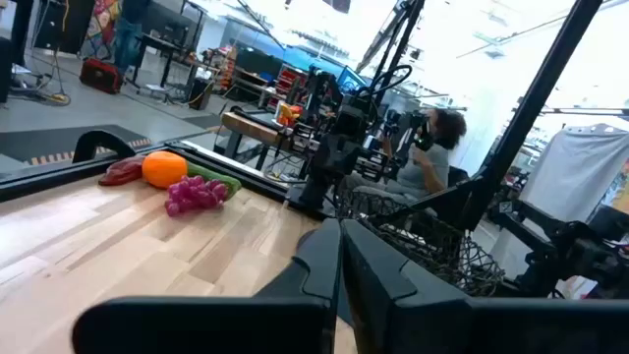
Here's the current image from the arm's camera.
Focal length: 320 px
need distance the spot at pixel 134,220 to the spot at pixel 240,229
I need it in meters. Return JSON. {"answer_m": 0.17}
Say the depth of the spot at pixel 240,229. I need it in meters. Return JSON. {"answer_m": 0.56}
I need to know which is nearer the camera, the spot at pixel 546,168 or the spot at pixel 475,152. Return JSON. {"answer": "spot at pixel 546,168"}
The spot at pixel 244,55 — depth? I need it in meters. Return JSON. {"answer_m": 5.27}
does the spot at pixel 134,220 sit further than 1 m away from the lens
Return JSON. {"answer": false}
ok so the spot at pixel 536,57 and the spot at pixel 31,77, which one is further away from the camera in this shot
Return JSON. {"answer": "spot at pixel 536,57"}
